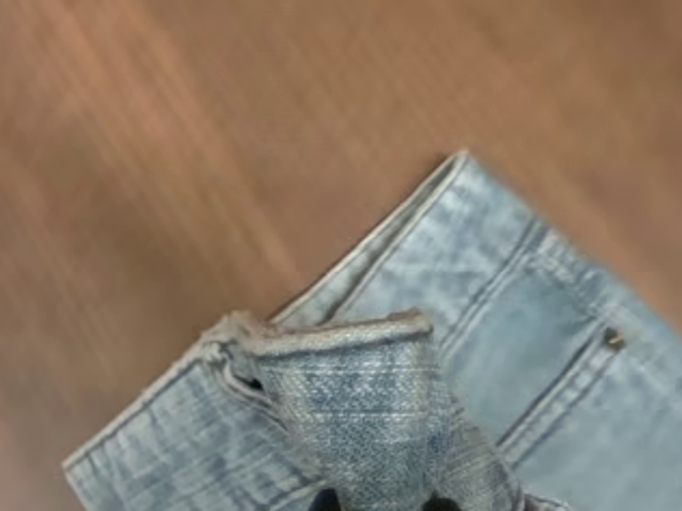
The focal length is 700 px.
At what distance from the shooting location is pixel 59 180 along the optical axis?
265mm

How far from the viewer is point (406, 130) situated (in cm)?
28.2

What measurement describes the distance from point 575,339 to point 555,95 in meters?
0.103

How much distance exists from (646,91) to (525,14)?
0.062 meters

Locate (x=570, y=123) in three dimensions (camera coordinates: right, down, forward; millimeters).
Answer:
(97, -55, 289)

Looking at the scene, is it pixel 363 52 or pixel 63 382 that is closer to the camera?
pixel 63 382

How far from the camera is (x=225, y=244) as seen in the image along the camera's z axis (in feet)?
0.875

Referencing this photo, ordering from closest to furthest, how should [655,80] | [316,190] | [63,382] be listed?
[63,382]
[316,190]
[655,80]

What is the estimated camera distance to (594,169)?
0.942 feet

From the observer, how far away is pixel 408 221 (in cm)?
27.4

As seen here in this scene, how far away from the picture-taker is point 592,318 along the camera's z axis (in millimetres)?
275

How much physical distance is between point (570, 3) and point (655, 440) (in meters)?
0.188

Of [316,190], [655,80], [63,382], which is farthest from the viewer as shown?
[655,80]

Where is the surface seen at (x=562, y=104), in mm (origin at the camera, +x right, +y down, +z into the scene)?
(94, -64, 291)

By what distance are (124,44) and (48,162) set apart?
53 millimetres

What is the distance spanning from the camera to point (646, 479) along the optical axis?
266 mm

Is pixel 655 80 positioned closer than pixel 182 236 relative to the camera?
No

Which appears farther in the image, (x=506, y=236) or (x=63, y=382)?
(x=506, y=236)

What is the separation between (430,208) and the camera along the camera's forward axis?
275 mm

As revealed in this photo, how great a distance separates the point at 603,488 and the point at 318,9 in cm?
22.2

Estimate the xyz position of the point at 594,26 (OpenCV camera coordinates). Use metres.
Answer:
(0.110, -0.099, 0.299)

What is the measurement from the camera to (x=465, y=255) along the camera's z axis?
0.274m

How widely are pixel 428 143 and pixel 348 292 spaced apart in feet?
0.225
